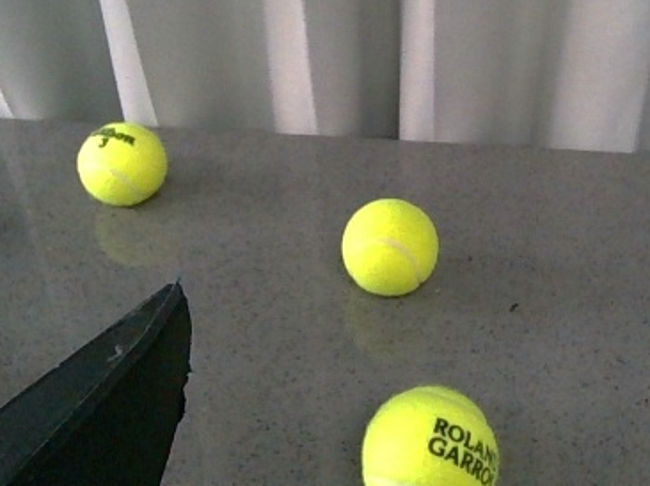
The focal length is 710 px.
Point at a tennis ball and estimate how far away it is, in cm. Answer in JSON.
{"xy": [428, 456], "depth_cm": 32.3}
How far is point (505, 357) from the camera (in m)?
0.46
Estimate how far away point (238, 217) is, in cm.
58.3
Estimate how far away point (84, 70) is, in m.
0.72
